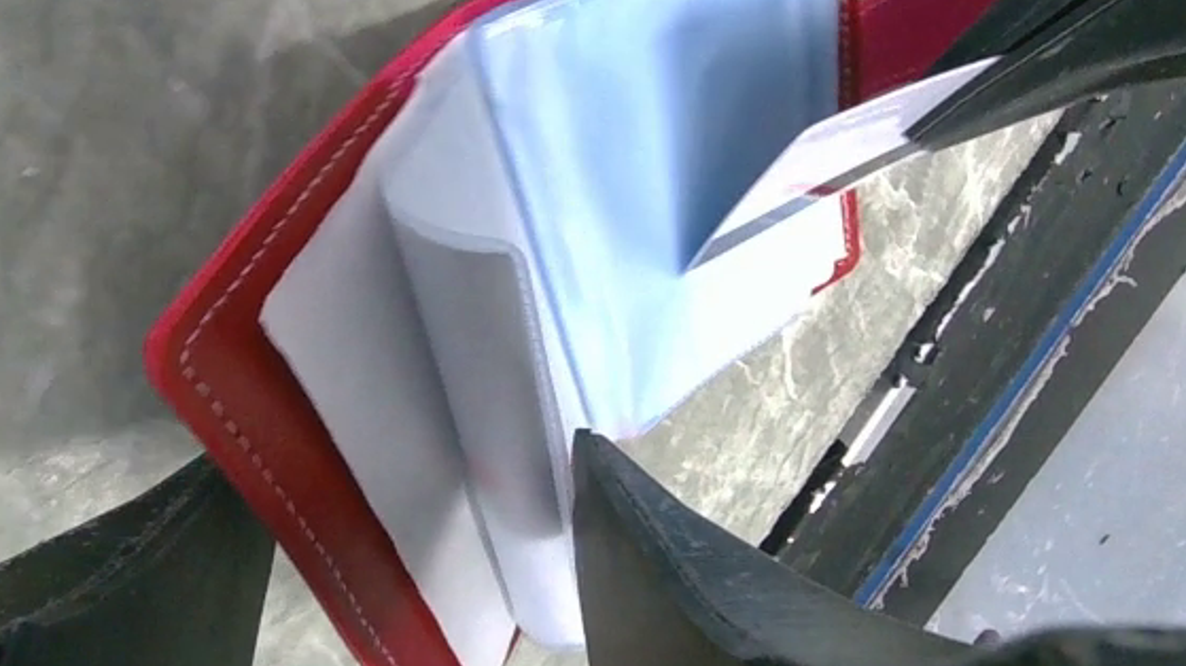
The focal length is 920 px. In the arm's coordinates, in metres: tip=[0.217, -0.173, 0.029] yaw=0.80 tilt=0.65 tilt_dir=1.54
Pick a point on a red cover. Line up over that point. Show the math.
Red cover: at (217, 370)
Spot straight below the gripper: (424, 450)
Error right in the picture ≈ -0.034 m
Error up in the picture ≈ 0.029 m
Picture right, in the arm's axes = (cos(yaw), sin(yaw)) = (cos(0.80), sin(0.80)) = (0.697, 0.717)
Picture up, in the arm's axes = (-sin(yaw), cos(yaw)) = (-0.717, 0.697)
Move = error right * picture right + error up * picture up = -0.034 * (0.697, 0.717) + 0.029 * (-0.717, 0.697) = (-0.044, -0.004) m
Target = tip + move = (0.217, -0.173) + (-0.044, -0.004) = (0.173, -0.177) m
Length of the move = sqrt((-0.044)^2 + (-0.004)^2) = 0.044 m
Already lined up (within 0.02 m)? 0.044 >= 0.02, so no
